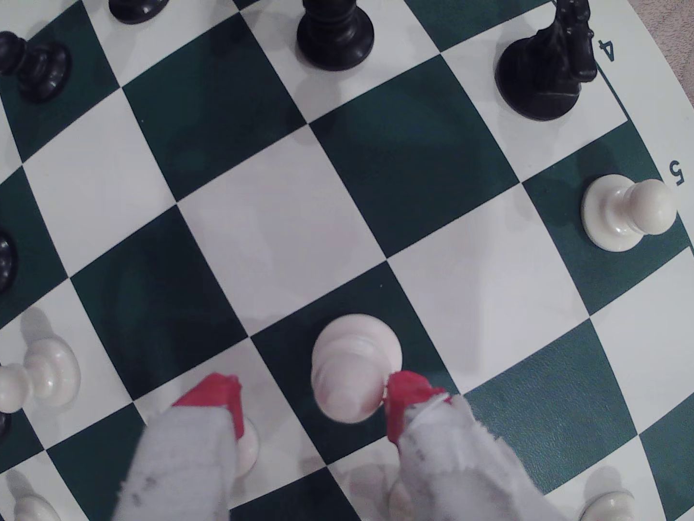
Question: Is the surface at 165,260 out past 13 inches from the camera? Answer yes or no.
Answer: No.

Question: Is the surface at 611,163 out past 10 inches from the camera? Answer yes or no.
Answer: No.

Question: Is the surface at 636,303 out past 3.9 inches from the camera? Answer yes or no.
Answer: Yes.

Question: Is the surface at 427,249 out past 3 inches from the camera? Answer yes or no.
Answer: Yes.

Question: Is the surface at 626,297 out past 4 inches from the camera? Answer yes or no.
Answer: Yes.

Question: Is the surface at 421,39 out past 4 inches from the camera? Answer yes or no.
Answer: Yes.

